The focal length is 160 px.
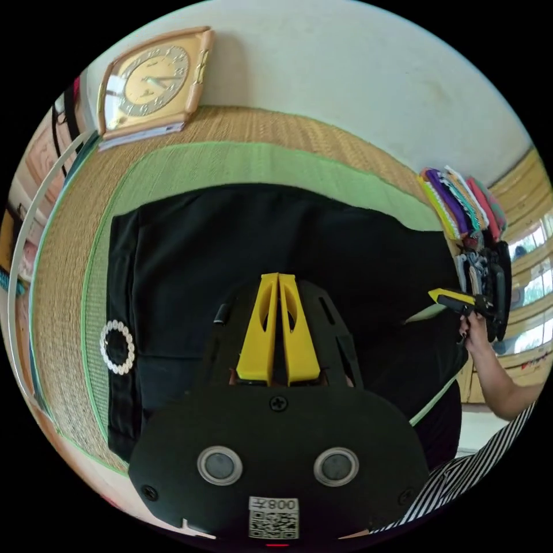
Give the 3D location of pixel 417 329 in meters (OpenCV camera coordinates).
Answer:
(0.291, 0.099, 0.257)

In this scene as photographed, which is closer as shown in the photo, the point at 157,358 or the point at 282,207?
the point at 157,358

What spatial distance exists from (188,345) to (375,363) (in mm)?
277

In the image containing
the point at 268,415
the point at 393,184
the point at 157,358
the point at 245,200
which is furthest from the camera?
the point at 393,184

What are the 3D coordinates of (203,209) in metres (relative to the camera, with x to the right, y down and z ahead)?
(-0.112, -0.107, 0.207)

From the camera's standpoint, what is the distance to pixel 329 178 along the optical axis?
316 mm

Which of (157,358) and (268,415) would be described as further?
(157,358)

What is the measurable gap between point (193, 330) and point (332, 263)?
221 millimetres

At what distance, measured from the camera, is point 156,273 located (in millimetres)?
176

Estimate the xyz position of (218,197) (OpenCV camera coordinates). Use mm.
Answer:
(-93, -128, 215)

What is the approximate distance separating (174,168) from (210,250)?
221mm

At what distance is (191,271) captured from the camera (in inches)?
7.50

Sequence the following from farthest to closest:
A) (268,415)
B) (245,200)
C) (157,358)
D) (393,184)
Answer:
(393,184) → (245,200) → (157,358) → (268,415)

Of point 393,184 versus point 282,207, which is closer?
point 282,207

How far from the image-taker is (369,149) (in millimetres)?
440

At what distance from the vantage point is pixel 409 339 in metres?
0.248

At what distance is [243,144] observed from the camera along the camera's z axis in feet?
0.932

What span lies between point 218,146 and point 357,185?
0.345 metres

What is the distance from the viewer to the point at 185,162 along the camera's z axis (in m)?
0.241

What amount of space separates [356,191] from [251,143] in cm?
27.4

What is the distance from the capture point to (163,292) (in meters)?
0.175

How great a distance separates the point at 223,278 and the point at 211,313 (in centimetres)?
4.6

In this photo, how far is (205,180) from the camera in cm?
24.1
